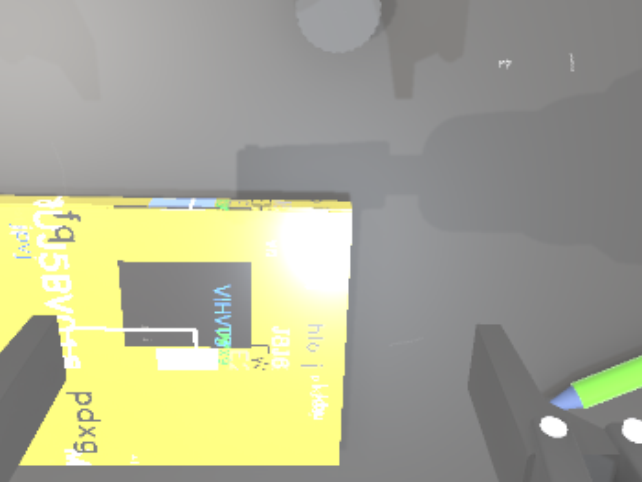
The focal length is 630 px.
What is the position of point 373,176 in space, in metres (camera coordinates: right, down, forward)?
(0.020, -0.025, 0.245)

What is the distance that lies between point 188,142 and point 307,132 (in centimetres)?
4.5

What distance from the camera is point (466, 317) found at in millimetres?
274

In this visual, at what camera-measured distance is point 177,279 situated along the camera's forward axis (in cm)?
25.0

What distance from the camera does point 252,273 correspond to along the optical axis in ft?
0.821

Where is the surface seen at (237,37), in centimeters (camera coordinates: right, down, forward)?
(-3.0, -7.3, 22.1)

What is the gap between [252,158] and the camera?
24.0 centimetres

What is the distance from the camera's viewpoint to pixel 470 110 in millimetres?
236

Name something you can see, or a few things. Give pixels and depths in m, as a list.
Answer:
- book (140, 317): 0.256 m
- cap (338, 8): 0.203 m

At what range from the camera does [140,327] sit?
0.258m

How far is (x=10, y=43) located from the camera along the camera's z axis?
21.8 cm

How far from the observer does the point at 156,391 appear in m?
0.271
